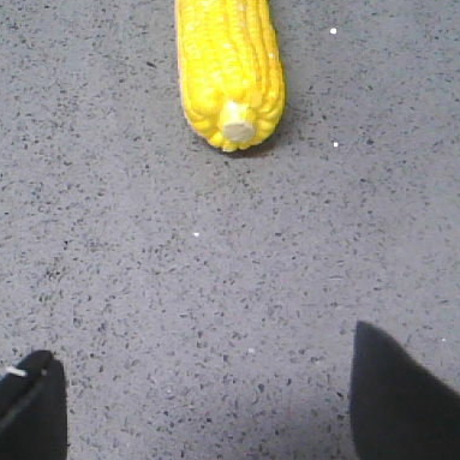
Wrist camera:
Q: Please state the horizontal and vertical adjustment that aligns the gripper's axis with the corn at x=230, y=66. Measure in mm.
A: 9 to the right, then 45 up
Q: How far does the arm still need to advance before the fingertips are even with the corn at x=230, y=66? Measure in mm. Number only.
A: 178
